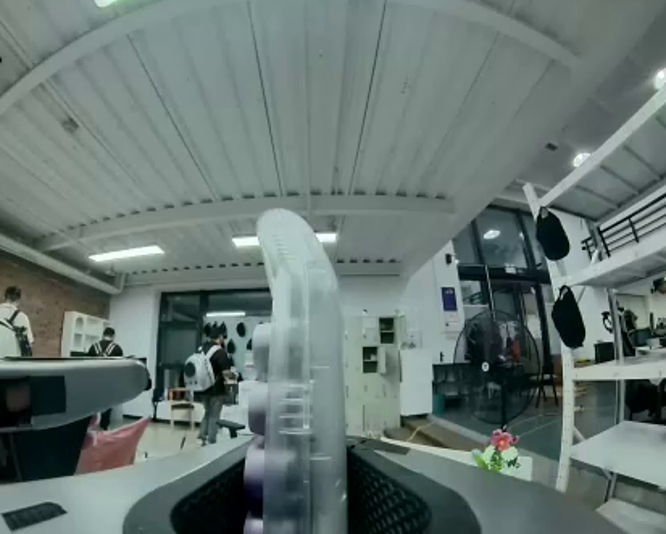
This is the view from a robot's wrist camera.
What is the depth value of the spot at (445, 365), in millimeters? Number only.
3653
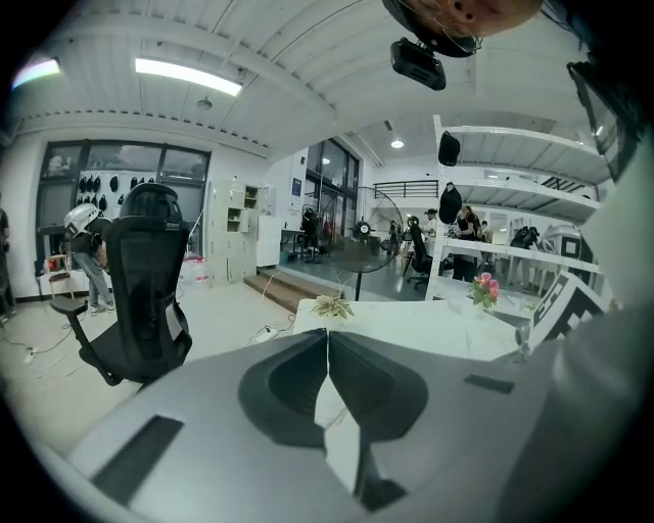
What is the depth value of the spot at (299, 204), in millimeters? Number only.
4006
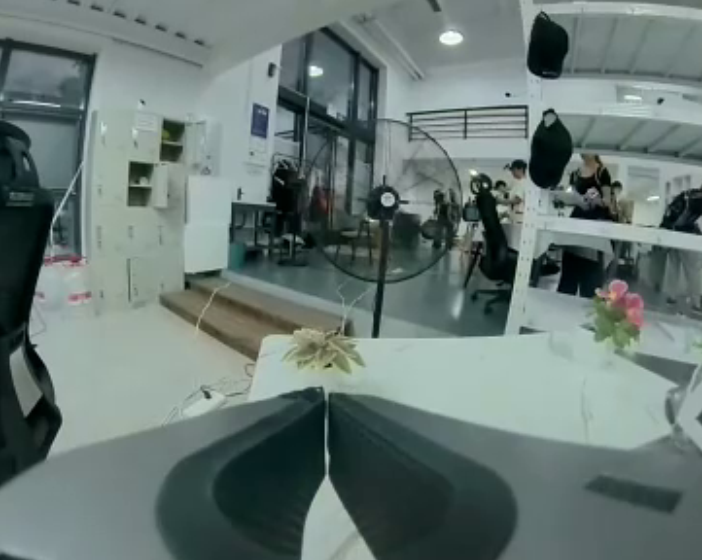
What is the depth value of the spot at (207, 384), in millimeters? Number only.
1531
